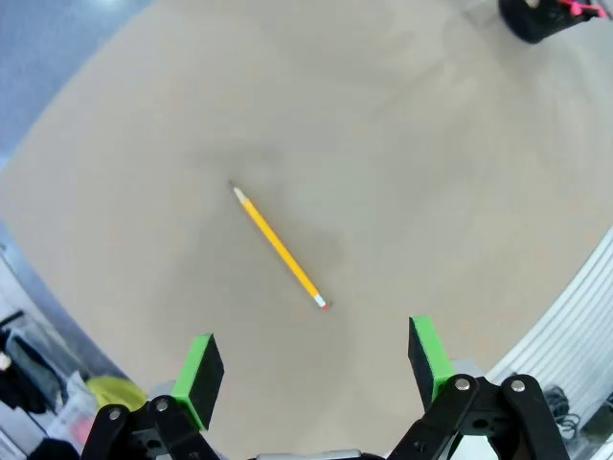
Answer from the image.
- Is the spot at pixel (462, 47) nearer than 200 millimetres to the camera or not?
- No.
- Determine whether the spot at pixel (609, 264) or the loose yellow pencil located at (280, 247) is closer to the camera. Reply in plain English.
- Of the spot at pixel (609, 264) and the loose yellow pencil located at (280, 247), the one in front from the camera's view is the loose yellow pencil located at (280, 247).
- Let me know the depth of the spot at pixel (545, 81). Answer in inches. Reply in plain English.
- The spot at pixel (545, 81) has a depth from the camera of 13.5 inches.
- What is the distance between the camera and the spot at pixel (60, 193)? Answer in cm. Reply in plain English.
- The distance between the lens and the spot at pixel (60, 193) is 31.7 centimetres.
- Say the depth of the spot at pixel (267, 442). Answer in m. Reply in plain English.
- The spot at pixel (267, 442) lies at roughly 0.379 metres from the camera.
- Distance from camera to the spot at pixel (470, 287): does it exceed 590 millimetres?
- No.
